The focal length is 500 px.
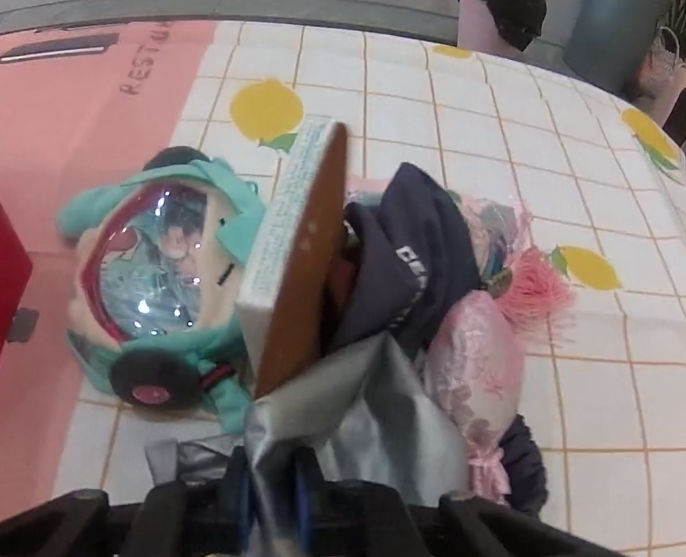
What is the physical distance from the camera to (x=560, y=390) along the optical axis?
0.217 meters

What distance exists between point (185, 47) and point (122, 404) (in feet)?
0.914

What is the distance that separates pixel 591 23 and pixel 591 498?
1.481 metres

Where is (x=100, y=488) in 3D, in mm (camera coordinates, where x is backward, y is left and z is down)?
(-165, 93, 80)

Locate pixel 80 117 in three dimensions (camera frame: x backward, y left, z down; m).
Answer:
(-0.290, 0.169, -0.113)

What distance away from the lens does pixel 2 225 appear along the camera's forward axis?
18.8 centimetres

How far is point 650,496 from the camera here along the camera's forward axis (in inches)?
7.47

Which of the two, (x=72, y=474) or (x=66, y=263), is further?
(x=66, y=263)

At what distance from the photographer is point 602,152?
339 mm

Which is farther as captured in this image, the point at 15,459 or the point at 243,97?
the point at 243,97

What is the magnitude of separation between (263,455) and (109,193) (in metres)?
0.177

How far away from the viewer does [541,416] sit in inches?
8.20

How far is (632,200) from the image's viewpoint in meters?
0.308

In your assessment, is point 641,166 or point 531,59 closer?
point 641,166

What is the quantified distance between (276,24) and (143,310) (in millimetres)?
287

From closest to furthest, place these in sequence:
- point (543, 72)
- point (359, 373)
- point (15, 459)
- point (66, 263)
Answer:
1. point (359, 373)
2. point (15, 459)
3. point (66, 263)
4. point (543, 72)

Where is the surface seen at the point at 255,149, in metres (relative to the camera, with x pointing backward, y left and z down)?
(-0.286, 0.050, -0.077)

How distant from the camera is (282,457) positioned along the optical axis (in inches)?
4.40

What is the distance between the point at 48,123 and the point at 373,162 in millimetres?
215

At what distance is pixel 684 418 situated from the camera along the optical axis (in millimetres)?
214

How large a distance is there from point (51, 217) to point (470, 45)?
1214 millimetres

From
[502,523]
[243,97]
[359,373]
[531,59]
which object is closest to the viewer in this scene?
[502,523]

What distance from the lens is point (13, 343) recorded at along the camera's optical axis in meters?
0.195
